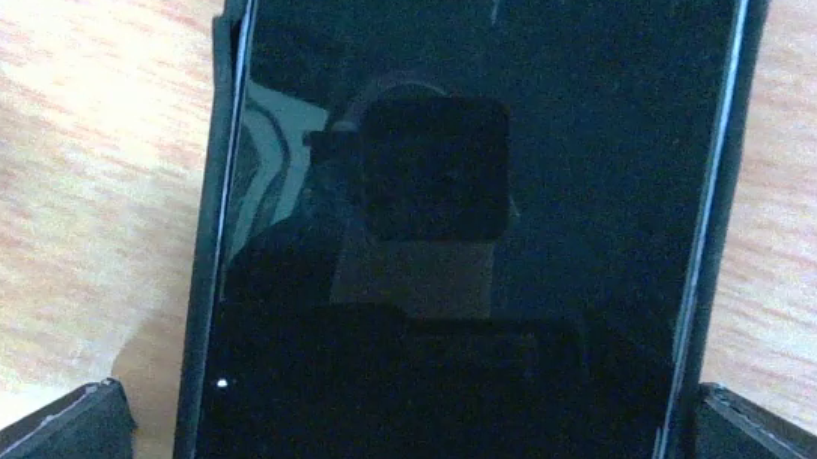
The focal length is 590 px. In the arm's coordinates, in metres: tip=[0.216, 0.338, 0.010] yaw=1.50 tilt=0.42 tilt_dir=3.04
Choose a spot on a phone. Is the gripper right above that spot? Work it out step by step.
Phone: at (486, 54)
Going straight down, the gripper lands at: (401, 417)
Error right in the picture: about 0.013 m
Error up in the picture: about 0.056 m
Picture right, in the arm's axes = (cos(yaw), sin(yaw)) = (cos(1.50), sin(1.50)) = (0.071, 0.997)
Picture up, in the arm's axes = (-sin(yaw), cos(yaw)) = (-0.997, 0.071)
Move = error right * picture right + error up * picture up = 0.013 * (0.071, 0.997) + 0.056 * (-0.997, 0.071) = (-0.055, 0.017) m
New position = tip + move = (0.216, 0.338) + (-0.055, 0.017) = (0.161, 0.355) m
Distance to move = sqrt((-0.055)^2 + 0.017^2) = 0.058 m
Lined up (within 0.02 m)? 0.058 >= 0.02, so no
